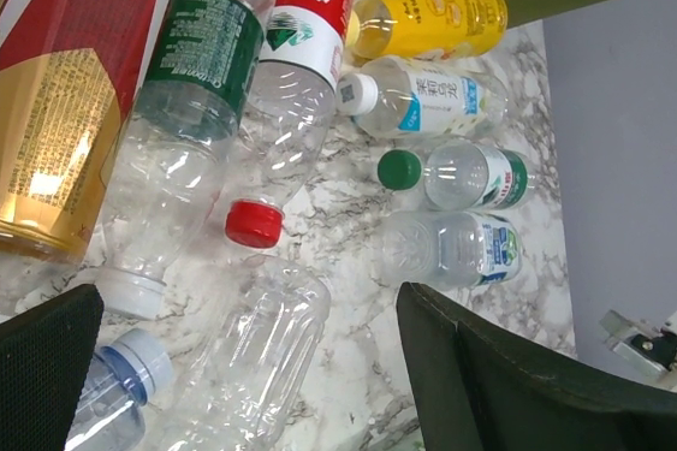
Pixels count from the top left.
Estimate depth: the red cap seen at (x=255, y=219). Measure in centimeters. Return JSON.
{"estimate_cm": 29}

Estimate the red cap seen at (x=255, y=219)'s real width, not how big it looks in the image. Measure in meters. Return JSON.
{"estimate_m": 0.03}

